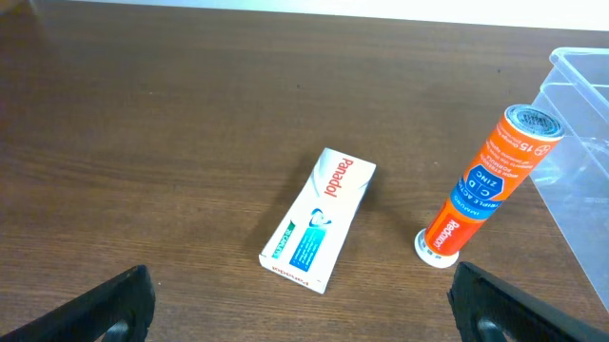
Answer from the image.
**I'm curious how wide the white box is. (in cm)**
Looks like 4.6 cm.

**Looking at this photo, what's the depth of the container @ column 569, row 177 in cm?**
Roughly 26.2 cm from the viewpoint.

